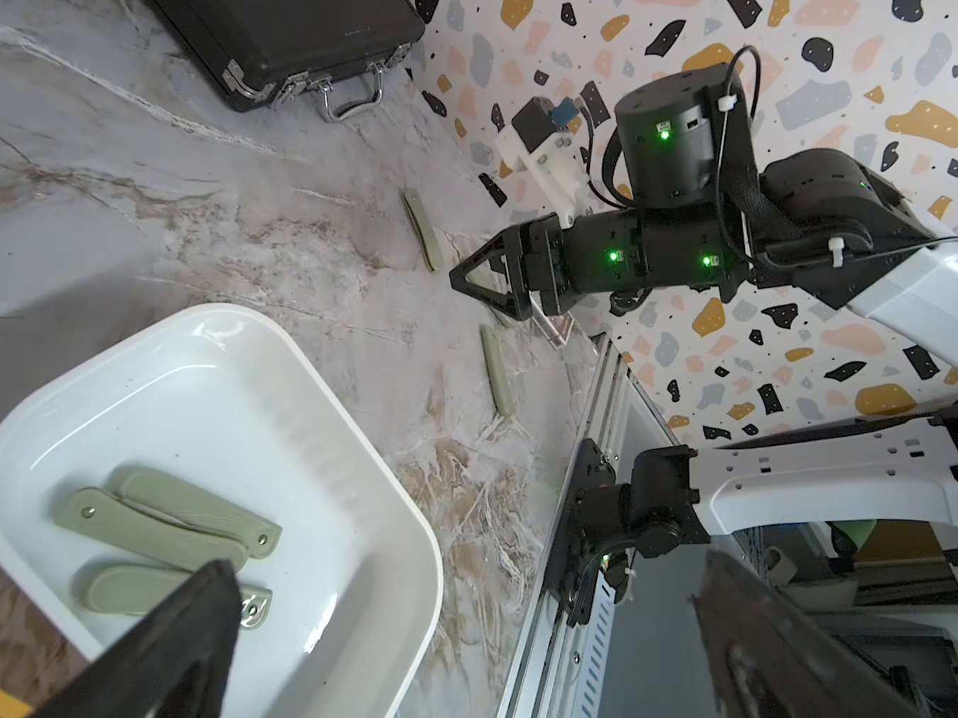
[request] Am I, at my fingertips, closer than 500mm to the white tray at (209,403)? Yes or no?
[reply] Yes.
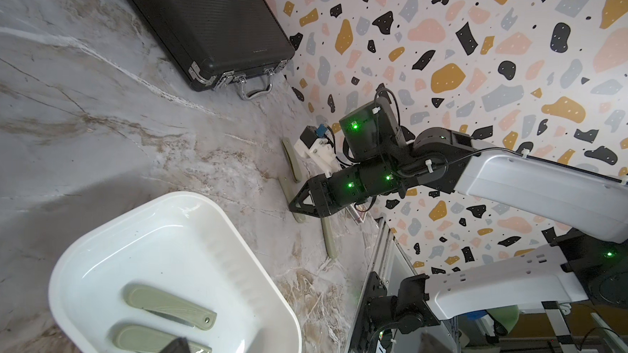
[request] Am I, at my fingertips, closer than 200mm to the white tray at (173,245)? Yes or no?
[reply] No.
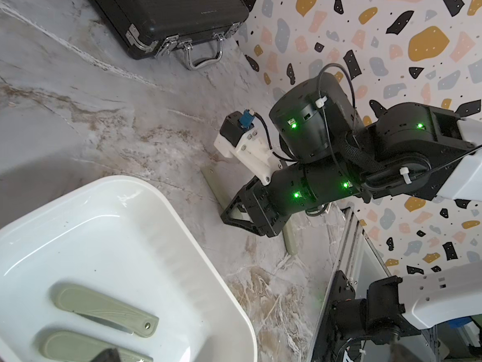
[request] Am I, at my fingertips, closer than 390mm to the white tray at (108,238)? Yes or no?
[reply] Yes.
